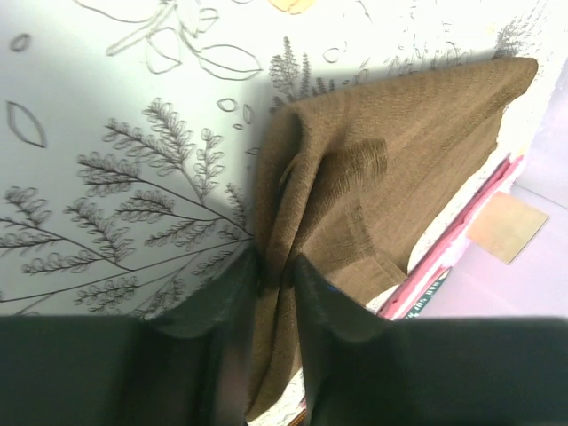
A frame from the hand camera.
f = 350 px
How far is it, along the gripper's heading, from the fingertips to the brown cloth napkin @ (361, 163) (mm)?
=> About 22 mm.
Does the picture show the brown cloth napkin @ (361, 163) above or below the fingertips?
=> Above.
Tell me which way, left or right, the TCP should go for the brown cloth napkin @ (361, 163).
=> Right.
